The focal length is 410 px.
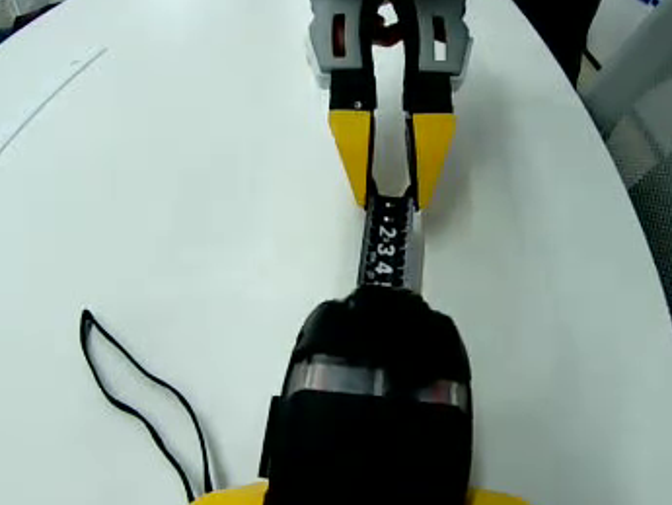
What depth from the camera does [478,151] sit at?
273 mm

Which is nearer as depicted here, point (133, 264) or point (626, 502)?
point (626, 502)

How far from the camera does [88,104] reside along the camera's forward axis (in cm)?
35.1

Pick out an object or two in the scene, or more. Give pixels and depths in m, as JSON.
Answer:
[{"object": "tape measure", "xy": [367, 429], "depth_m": 0.081}]

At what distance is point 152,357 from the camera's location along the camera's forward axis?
0.177 metres

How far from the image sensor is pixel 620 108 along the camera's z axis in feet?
1.099

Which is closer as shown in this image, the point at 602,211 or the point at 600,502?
the point at 600,502

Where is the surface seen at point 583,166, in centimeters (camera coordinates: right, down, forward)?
(18.5, -7.1, 27.0)

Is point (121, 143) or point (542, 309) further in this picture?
point (121, 143)

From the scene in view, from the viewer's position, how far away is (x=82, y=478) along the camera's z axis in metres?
0.138

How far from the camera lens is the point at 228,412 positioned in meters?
0.160

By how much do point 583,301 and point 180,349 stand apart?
208mm

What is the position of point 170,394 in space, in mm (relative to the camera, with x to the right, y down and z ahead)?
(-75, 60, 165)

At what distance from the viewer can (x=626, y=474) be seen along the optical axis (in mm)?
131

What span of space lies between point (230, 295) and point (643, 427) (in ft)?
0.710

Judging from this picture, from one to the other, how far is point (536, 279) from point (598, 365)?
0.057 metres

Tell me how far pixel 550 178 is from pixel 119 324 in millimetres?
282

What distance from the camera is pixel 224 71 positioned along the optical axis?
36.3cm
